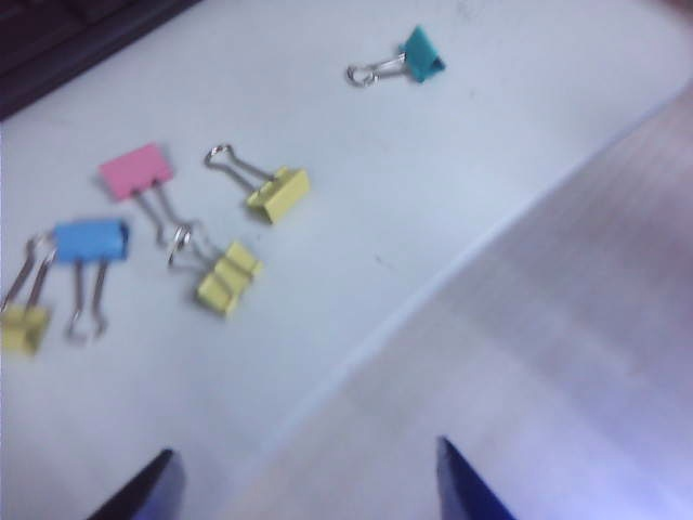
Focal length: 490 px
[INFO] the yellow clips at pixel x=25, y=327 depth value (centimeters): 18.1
[INFO] the yellow clips at pixel x=25, y=327 L/R: left
